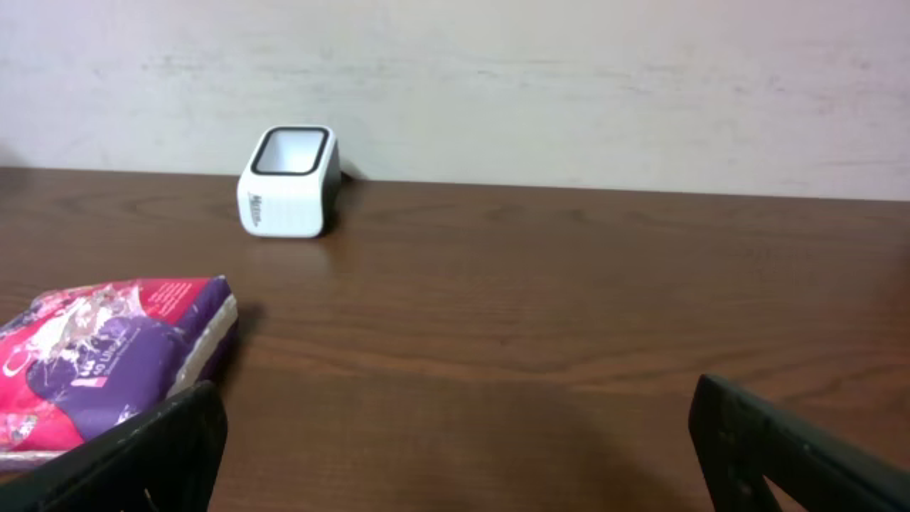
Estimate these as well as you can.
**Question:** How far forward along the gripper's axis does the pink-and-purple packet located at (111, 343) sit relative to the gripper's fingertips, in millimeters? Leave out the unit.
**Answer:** 144

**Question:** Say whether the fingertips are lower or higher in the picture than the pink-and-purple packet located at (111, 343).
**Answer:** lower

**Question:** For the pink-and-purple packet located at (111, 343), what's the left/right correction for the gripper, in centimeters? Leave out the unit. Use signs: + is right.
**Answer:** -19.6

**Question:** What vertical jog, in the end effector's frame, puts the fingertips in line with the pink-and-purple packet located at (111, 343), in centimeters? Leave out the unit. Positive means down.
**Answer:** 8.4

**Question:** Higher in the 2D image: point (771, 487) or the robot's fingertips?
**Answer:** the robot's fingertips

